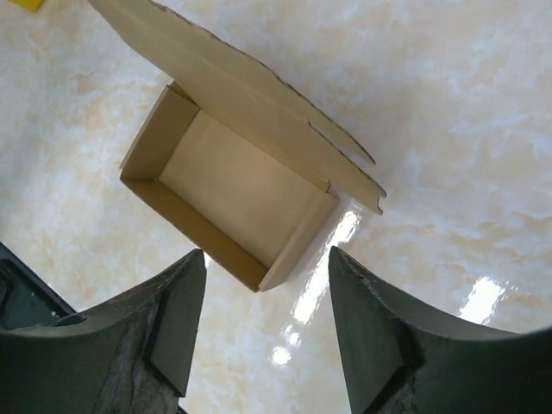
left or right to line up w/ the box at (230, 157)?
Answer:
left
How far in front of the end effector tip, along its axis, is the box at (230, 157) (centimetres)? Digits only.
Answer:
17.4
